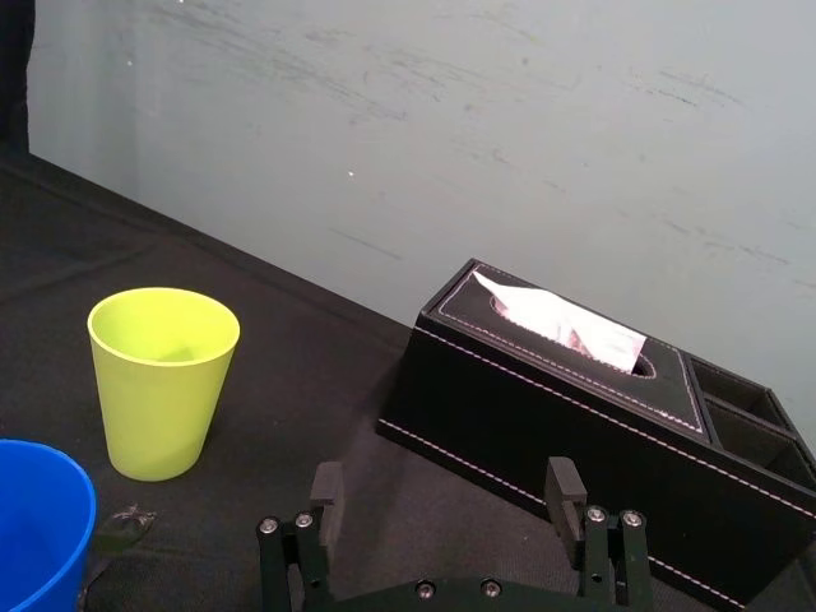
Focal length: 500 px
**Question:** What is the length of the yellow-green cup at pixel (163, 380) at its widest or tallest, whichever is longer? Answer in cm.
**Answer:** 9.6 cm

